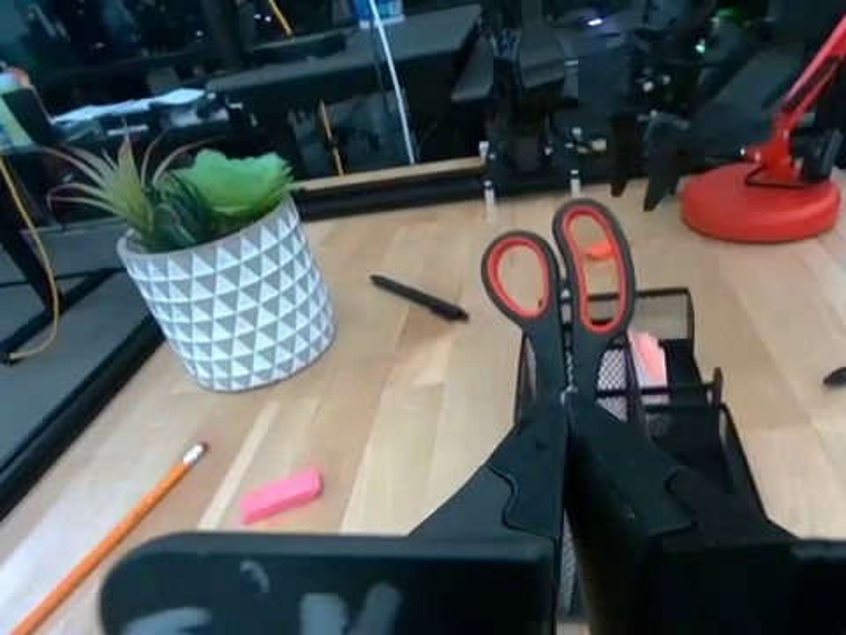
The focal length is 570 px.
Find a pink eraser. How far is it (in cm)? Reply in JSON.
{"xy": [295, 491], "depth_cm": 35.2}
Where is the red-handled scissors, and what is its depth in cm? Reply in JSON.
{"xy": [557, 350], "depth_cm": 27.3}
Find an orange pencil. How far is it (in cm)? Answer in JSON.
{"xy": [138, 512], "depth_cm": 35.7}
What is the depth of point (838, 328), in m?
0.413
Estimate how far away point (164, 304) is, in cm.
41.0
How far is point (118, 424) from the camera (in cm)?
44.4
